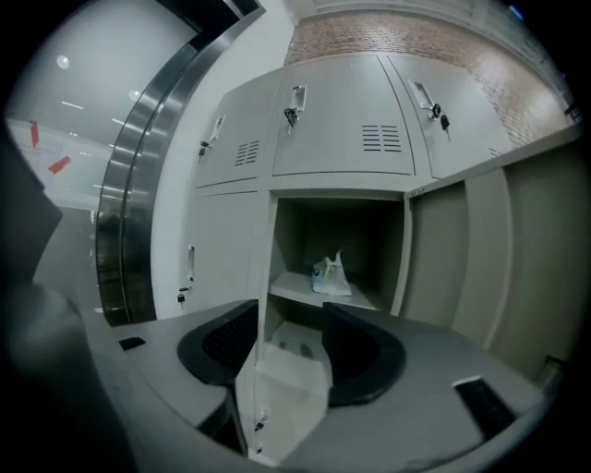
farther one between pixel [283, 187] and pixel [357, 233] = pixel [357, 233]
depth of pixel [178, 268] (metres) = 0.398
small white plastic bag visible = Yes
